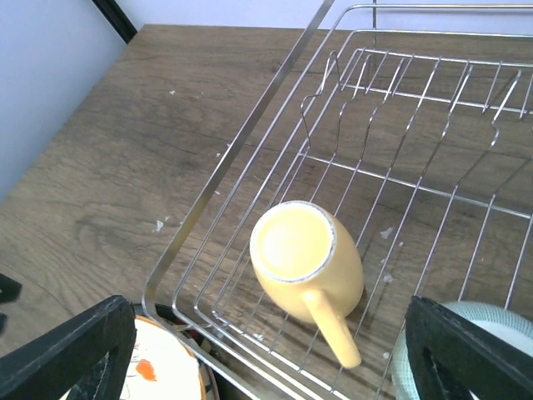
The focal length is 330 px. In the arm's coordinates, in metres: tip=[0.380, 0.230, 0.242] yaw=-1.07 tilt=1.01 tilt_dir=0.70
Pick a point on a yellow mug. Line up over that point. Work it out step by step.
Yellow mug: pixel (306, 260)
Going straight down, the gripper lands at: (339, 361)
Offset right in the picture ≈ -0.007 m
Offset up in the picture ≈ 0.052 m
Picture right, in the arm's axes = (cos(yaw), sin(yaw)) = (cos(-1.07), sin(-1.07)) = (0.480, -0.877)
Picture up, in the arm's axes = (-sin(yaw), cos(yaw)) = (0.877, 0.480)
Move = offset right × picture right + offset up × picture up = -0.007 × (0.480, -0.877) + 0.052 × (0.877, 0.480) = (0.042, 0.031) m
Target = tip + move = (0.380, 0.230) + (0.042, 0.031) = (0.422, 0.261) m
Distance to move = √(0.042² + 0.031²) = 0.052 m
Lined up already (within 0.02 m)? 0.052 ≥ 0.02, so no
